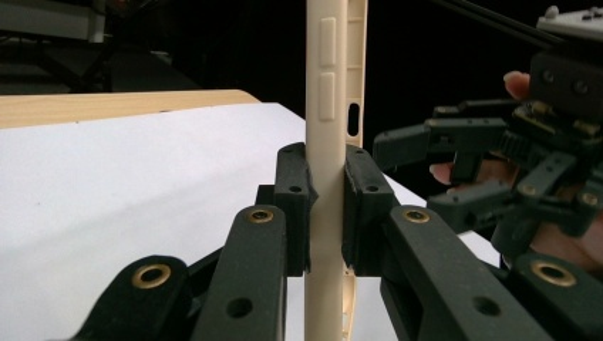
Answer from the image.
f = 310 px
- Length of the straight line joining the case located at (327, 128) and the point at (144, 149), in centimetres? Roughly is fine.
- about 32 cm
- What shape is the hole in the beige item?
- It is a narrow oval with rounded ends.
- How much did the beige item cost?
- Can't tell from the photo.
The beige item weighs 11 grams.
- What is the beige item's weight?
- The beige item weighs 11 grams.
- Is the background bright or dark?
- The background behind the table is mostly very dark.
